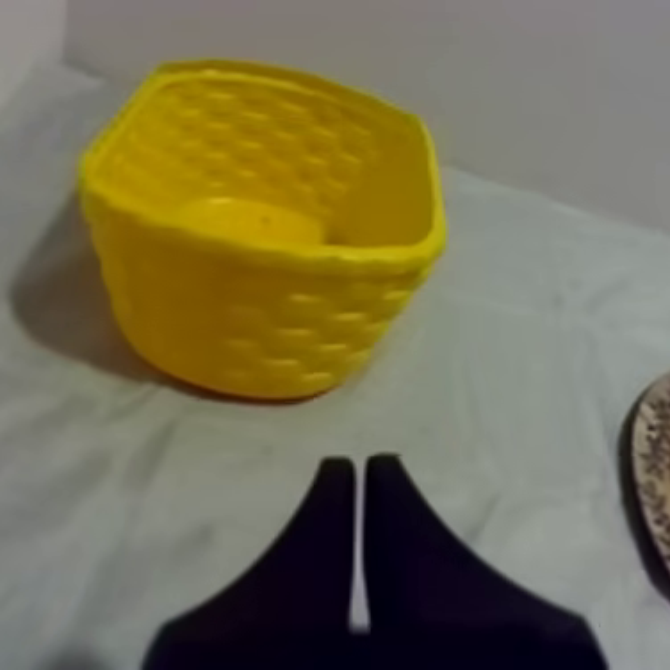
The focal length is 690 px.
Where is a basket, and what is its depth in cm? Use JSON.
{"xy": [261, 196], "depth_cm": 52.3}
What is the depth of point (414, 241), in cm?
37.3
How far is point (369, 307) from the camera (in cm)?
33.7
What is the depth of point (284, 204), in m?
0.526
